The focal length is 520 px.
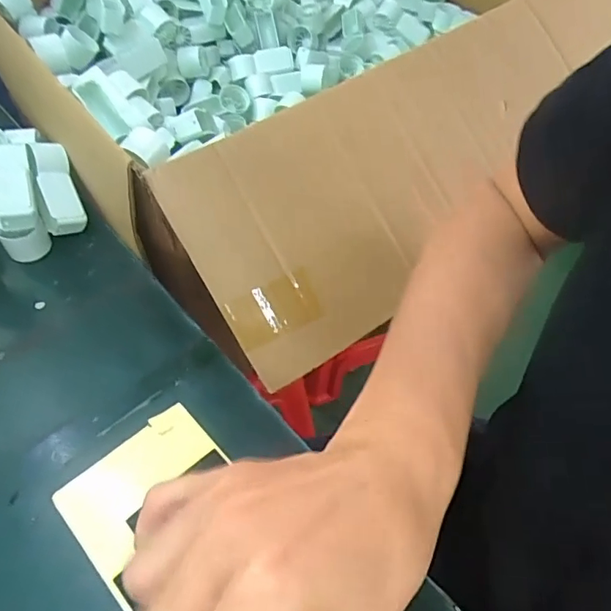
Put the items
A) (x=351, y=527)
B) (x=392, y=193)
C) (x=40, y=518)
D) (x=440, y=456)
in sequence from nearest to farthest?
(x=351, y=527) < (x=440, y=456) < (x=40, y=518) < (x=392, y=193)

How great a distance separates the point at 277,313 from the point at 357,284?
0.077 metres

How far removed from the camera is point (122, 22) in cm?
67.1

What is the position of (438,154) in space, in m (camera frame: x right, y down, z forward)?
(0.129, -0.146, 0.505)

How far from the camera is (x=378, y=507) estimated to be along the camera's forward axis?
0.208m

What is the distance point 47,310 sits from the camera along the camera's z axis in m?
0.464

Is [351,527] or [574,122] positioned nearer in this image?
[351,527]

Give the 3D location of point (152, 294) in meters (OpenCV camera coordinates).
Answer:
(-0.135, -0.009, 0.460)

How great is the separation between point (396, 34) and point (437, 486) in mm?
895

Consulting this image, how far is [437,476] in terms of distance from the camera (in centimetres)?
23.1

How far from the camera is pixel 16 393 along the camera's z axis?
0.421 metres

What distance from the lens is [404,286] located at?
0.464m

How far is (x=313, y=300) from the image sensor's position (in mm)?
442

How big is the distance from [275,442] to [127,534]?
0.116 metres

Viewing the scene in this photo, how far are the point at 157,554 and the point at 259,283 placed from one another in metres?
0.257

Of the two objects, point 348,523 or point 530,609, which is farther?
point 530,609

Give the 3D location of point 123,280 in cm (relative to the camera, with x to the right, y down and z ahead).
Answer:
(-16.7, -2.3, 47.7)

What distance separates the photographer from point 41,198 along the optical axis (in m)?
0.491

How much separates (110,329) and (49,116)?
0.789ft

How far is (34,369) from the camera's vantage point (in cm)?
43.3

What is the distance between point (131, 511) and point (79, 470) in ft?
0.185

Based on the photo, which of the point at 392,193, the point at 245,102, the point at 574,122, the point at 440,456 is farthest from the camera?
the point at 245,102
